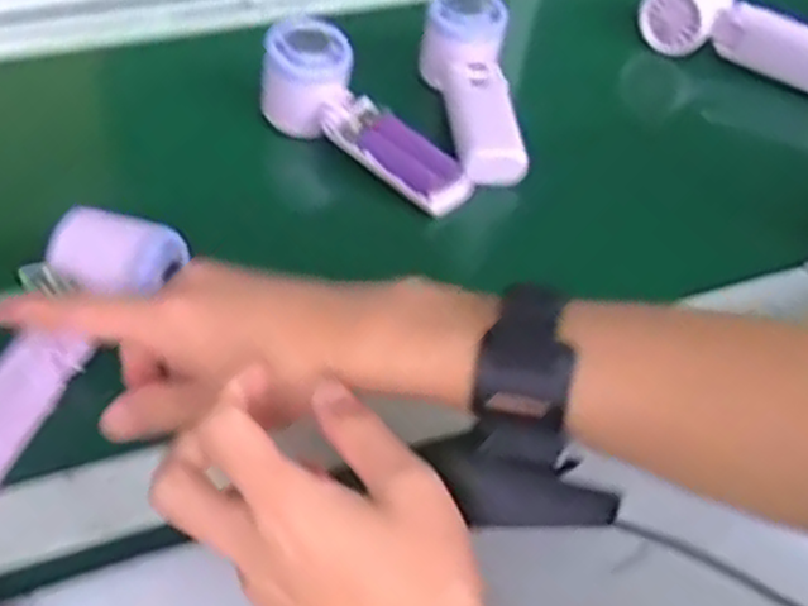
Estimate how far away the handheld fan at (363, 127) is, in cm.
62.7
